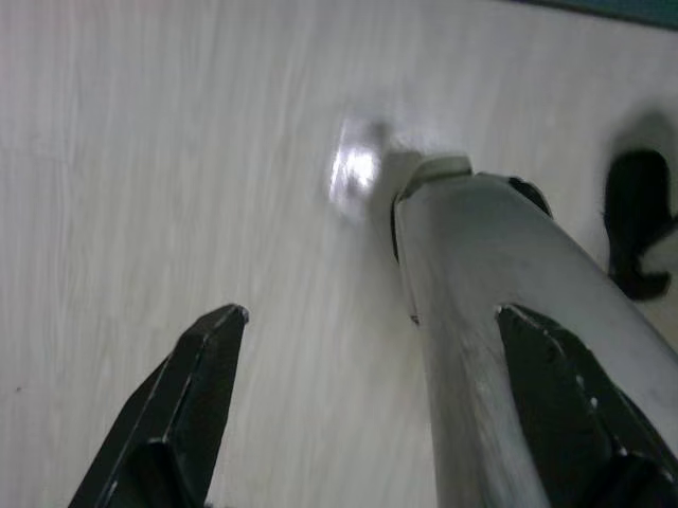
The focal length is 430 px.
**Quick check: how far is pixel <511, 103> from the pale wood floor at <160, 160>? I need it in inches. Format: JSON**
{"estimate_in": 17.9}

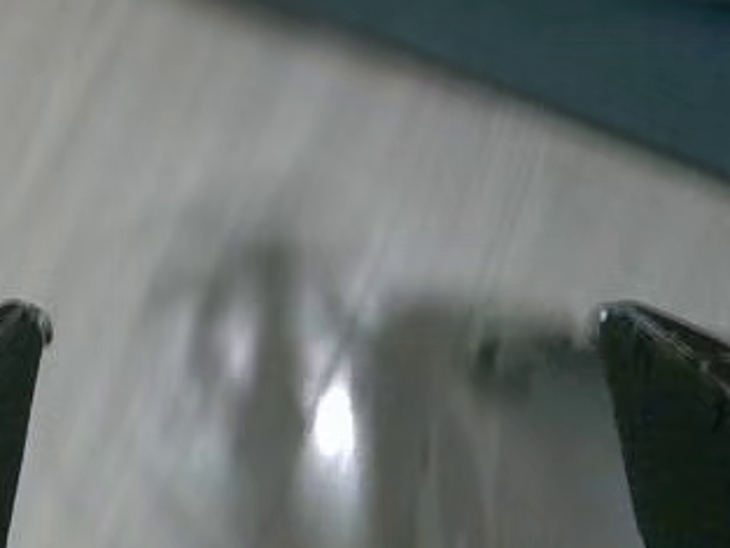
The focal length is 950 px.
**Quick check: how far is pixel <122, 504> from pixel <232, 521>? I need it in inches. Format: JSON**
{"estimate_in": 2.2}

